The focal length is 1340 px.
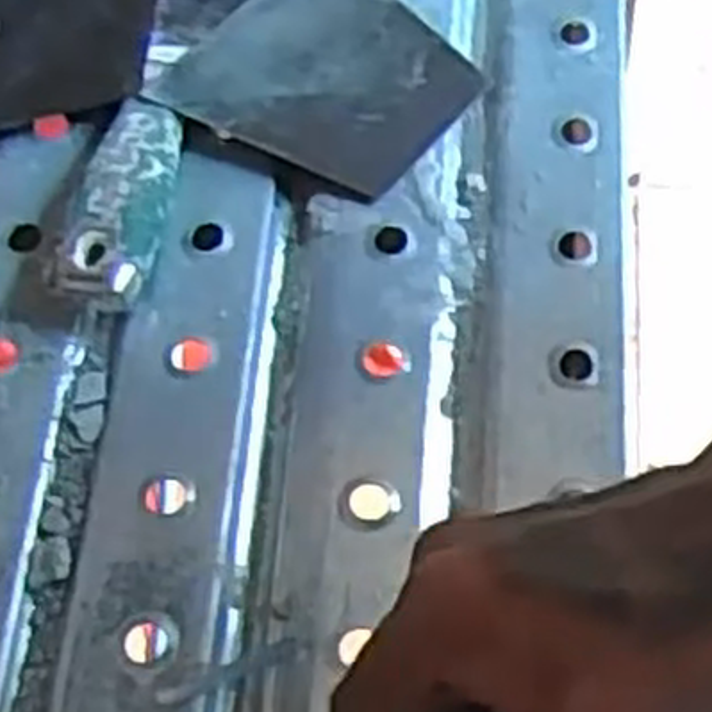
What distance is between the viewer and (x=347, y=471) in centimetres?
45.0

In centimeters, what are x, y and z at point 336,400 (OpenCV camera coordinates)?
(-0.7, 1.6, 46.5)

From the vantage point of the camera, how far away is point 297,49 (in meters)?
0.536

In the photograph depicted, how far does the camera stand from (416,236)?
0.496 m

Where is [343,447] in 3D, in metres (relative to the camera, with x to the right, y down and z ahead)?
(-0.004, 0.031, 0.455)

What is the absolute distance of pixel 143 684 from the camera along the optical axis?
418 millimetres

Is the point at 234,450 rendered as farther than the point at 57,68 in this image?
No

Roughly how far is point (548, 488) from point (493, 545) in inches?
6.35

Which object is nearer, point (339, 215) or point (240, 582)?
point (240, 582)

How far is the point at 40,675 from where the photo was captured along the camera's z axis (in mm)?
432

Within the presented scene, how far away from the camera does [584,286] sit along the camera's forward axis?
18.92 inches

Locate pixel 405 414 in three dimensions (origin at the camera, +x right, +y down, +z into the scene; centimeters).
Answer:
(1.7, 2.0, 46.2)

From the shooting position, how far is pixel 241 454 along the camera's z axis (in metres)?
0.459

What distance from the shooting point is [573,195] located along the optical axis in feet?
1.645

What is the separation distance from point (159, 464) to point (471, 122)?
0.184 m

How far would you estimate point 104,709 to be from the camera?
414 millimetres

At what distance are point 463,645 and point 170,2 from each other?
0.360m

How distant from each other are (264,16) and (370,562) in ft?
0.766

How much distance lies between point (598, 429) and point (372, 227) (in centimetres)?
11.4

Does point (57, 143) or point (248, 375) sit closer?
point (248, 375)

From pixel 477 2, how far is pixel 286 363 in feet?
0.617
